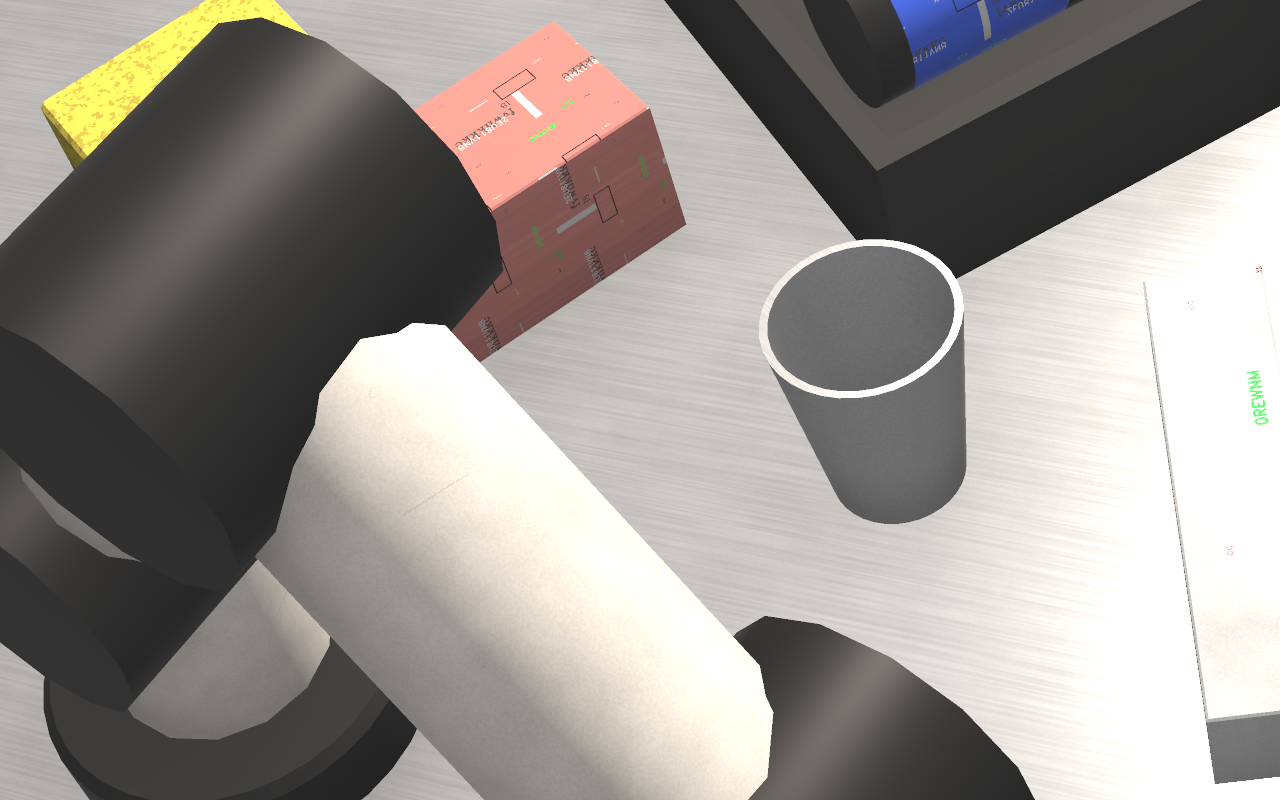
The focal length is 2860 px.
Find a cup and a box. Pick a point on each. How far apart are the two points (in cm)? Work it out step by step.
Cup: at (871, 343), depth ≈ 102.4 cm
Box: at (1226, 499), depth ≈ 95.0 cm
Gap in the image plane ≈ 12.4 cm
Depth gap = 102.4 - 95.0 = 7.4 cm
Distance = √(gap in the image plane² + depth gap²) = √(12.4² + 7.4²) = 14.4 cm
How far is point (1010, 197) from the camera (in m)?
1.072
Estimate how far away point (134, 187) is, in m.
0.729
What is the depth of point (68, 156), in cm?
122.5
